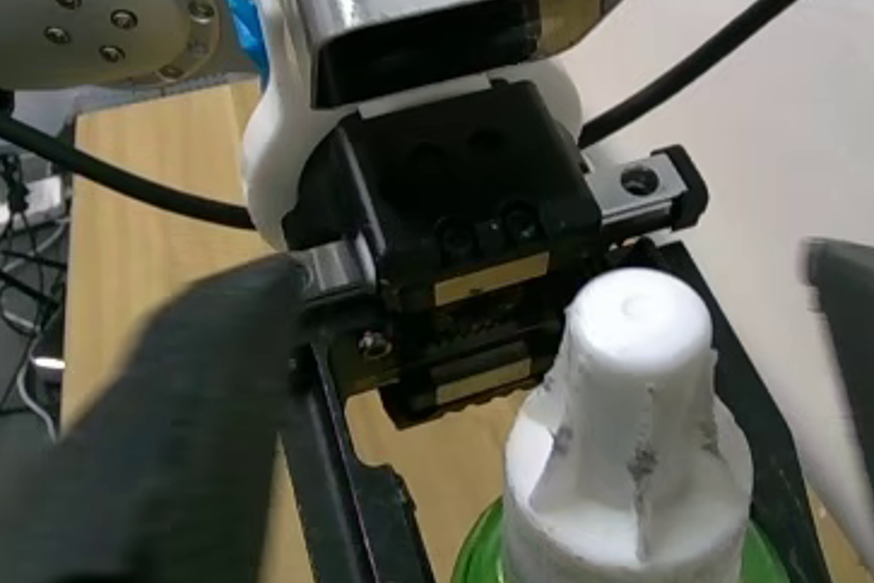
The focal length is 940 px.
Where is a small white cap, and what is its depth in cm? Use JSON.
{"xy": [627, 456], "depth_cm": 9.3}
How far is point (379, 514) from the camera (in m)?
0.13
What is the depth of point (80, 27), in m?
0.21
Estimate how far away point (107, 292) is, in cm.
46.6
